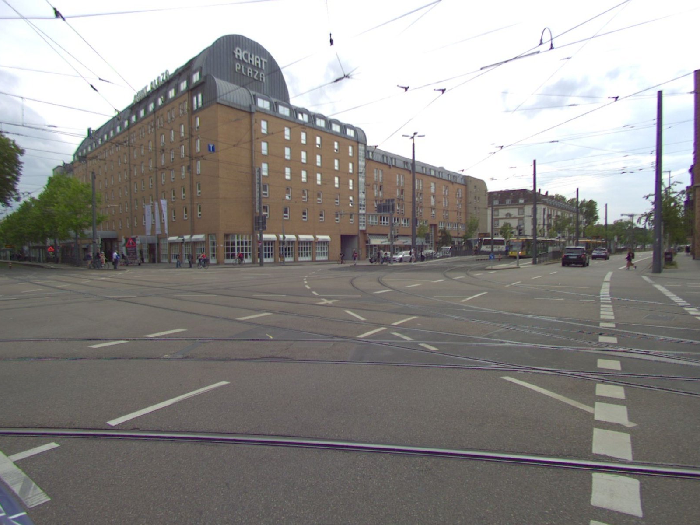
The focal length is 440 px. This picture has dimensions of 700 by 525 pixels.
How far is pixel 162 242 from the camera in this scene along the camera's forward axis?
64.6 meters

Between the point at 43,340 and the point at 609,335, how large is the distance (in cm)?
1070

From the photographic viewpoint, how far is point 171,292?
1952cm

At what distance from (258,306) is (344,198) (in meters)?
60.2

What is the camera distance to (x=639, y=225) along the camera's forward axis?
3772cm

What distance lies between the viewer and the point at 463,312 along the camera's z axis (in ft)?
38.3

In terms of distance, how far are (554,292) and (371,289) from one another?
7382 millimetres

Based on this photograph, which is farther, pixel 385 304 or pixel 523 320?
pixel 385 304

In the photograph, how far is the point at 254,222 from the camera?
53943 millimetres

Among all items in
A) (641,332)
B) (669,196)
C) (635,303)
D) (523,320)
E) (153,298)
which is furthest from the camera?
(669,196)

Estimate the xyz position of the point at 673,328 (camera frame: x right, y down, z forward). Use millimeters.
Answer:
(6256, 1251, 8818)

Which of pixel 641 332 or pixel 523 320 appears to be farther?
pixel 523 320

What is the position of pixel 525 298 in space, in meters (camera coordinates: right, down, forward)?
(5.94, 1.17, 15.20)

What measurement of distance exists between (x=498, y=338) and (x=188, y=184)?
56425 millimetres

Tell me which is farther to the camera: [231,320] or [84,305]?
[84,305]

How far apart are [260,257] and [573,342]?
52.7 meters

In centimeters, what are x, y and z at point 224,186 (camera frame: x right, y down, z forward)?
(-1551, -914, 5317)

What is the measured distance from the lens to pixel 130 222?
2907 inches

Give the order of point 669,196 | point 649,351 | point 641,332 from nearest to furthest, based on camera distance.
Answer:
point 649,351 → point 641,332 → point 669,196

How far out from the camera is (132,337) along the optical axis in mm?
8573

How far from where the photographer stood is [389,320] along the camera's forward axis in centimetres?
1056

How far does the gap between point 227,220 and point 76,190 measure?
16.5 meters

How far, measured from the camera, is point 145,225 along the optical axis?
6858 cm
